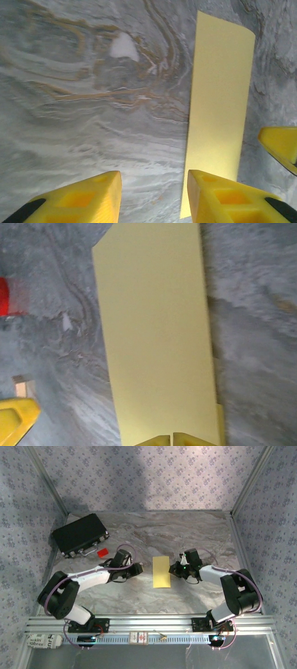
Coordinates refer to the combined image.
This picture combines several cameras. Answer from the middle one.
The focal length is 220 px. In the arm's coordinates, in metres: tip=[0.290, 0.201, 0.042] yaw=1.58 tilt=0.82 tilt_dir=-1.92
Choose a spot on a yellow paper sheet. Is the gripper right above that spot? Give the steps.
Yellow paper sheet: pixel (155, 337)
Going straight down, the gripper lands at: (209, 422)
Offset right in the picture ≈ -0.038 m
Offset up in the picture ≈ 0.041 m
Picture right, in the arm's axes = (cos(yaw), sin(yaw)) = (cos(1.58), sin(1.58)) = (-0.009, 1.000)
Picture up, in the arm's axes = (-sin(yaw), cos(yaw)) = (-1.000, -0.009)
Move = offset right · picture right + offset up · picture up = -0.038 · (-0.009, 1.000) + 0.041 · (-1.000, -0.009) = (-0.041, -0.038) m
New position = tip + move = (0.290, 0.201) + (-0.041, -0.038) = (0.249, 0.163) m
Distance to move = √((-0.041)² + (-0.038)²) = 0.056 m
Lined up (within 0.02 m)? 0.056 ≥ 0.02, so no
